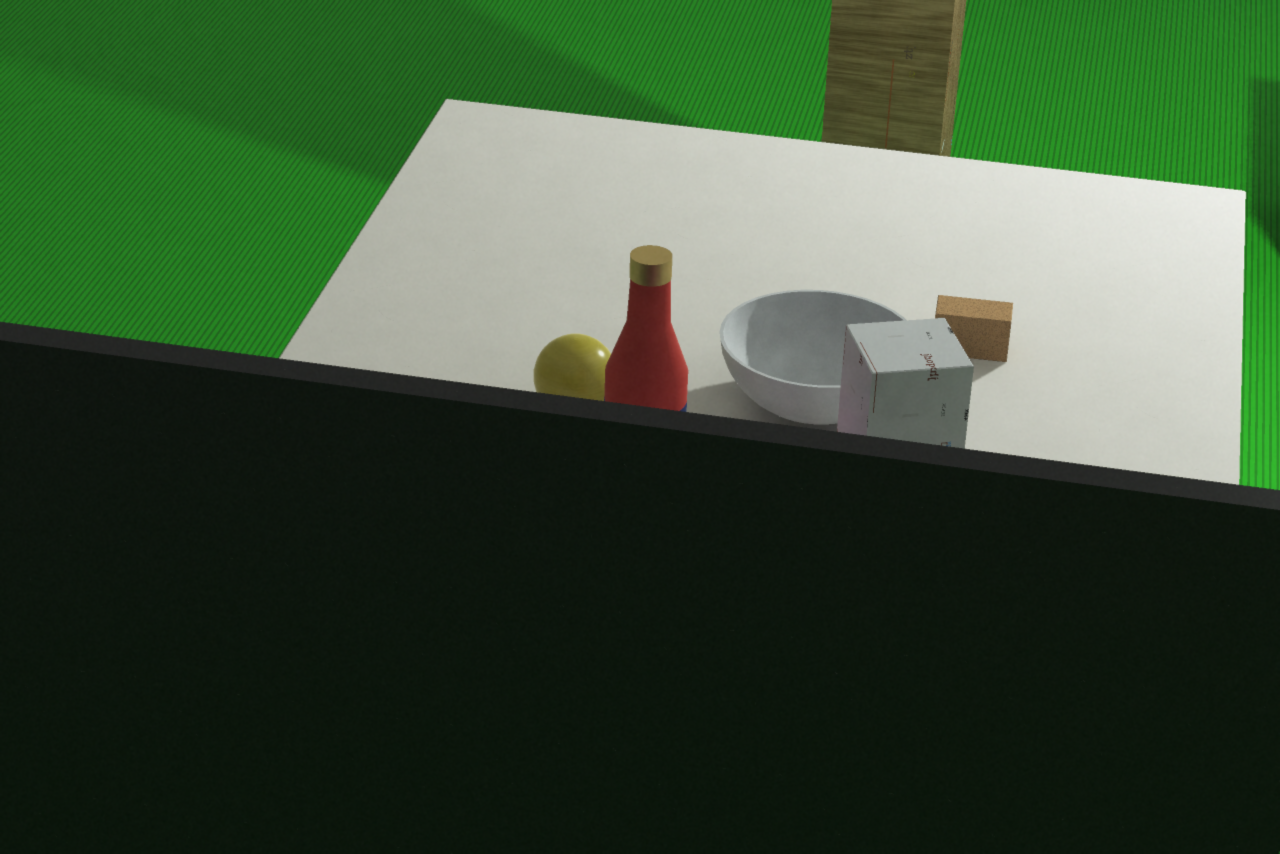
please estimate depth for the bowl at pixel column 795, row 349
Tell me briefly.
About 2.22 metres.
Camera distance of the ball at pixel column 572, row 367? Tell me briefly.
The depth is 2.11 metres.
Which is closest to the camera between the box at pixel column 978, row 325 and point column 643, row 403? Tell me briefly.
Point column 643, row 403 is nearer.
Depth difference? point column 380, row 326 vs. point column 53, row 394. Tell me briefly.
Around 0.74 metres, I think.
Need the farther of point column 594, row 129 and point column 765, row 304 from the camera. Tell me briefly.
That's point column 594, row 129.
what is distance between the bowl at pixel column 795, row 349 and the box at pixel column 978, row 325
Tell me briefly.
Around 0.15 metres.
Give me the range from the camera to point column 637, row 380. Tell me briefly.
1.92 metres from the camera.
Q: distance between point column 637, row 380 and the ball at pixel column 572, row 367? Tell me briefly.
roughly 0.20 metres
